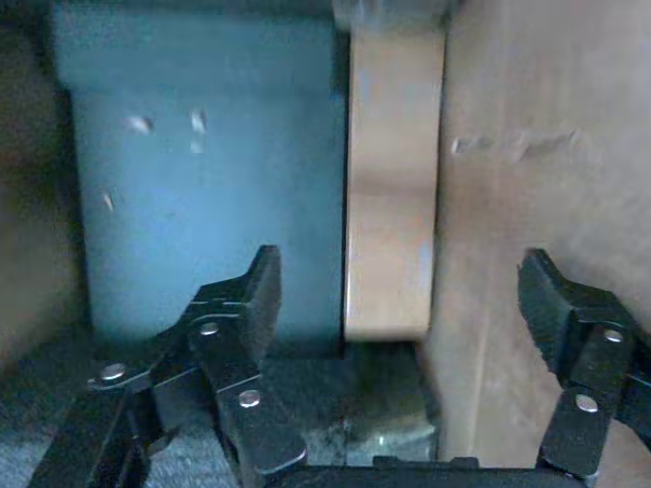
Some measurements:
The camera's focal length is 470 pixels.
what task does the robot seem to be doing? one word Picking
the depth at point 161,109? Approximately 286 millimeters.
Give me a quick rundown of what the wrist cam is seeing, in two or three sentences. A black two-fingered gripper is open in front of a blue box-like object and a narrow tan box standing side by side. A large brown cardboard-like surface fills the right side, and the view is a bit blurry. The area below the boxes is dark.
what depth is the cardboard box at 393,185 at Around 261 millimeters.
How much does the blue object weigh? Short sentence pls I can't tell its weight from a photo.
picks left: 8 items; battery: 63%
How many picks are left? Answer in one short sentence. There are 8 items left to pick.
how far is it the cardboard box at 393,185 to point 198,148 About 121 millimeters, straight-line.
